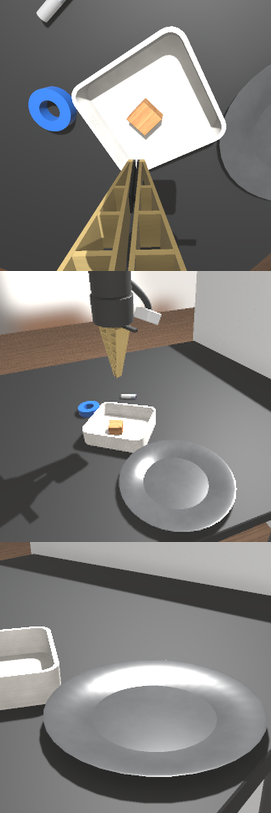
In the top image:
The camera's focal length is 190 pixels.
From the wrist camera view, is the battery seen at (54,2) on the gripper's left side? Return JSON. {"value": true}
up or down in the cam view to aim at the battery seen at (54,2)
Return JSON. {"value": "up"}
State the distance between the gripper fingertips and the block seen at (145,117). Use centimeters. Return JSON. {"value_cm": 14.0}
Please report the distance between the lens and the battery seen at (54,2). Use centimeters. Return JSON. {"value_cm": 23.2}
